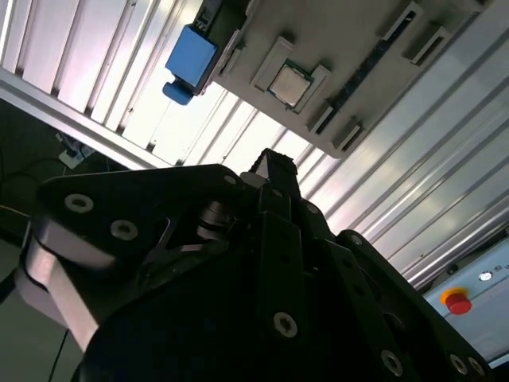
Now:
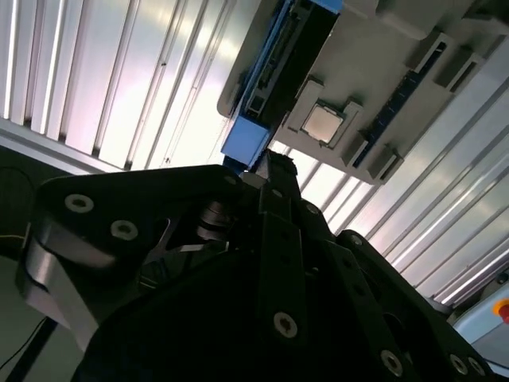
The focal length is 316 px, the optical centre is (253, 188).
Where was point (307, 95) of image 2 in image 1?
[276, 54]
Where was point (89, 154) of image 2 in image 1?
[47, 93]
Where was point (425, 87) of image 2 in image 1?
[393, 61]
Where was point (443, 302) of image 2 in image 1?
hidden
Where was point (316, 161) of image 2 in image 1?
[282, 128]
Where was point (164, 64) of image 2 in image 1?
[134, 5]
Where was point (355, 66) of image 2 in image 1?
[327, 29]
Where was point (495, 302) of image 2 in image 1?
[442, 291]
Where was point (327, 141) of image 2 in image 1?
[293, 104]
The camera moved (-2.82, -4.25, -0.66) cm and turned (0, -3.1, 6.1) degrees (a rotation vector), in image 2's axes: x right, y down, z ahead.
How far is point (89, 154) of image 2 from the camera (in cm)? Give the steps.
In image 1: (47, 93)
Lens distortion: small
With the camera's turn undone = (47, 93) rotated by (0, 3.1, -6.1) degrees = (62, 117)
Parallax in y = 117 - 154 = -37 px
Pixels from centre = 117 - 188 = -71 px
Depth = (focal length * move down - pixels from centre * move ahead) / parallax = (316 * (-4.25) - (-71) * (-0.66)) / (-37) = (-1343 - 46.86) / (-37) = -1389.86 / (-37) = 37.6 cm
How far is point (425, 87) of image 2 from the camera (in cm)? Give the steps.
In image 1: (393, 61)
Lens distortion: small
With the camera's turn undone = (393, 61) rotated by (0, 3.1, -6.1) degrees = (399, 42)
Parallax in y = 42 - 87 = -45 px
Pixels from centre = 42 - 188 = -146 px
Depth = (focal length * move down - pixels from centre * move ahead) / parallax = (316 * (-4.25) - (-146) * (-0.66)) / (-45) = (-1343 - 96.36) / (-45) = -1439.36 / (-45) = 32.0 cm
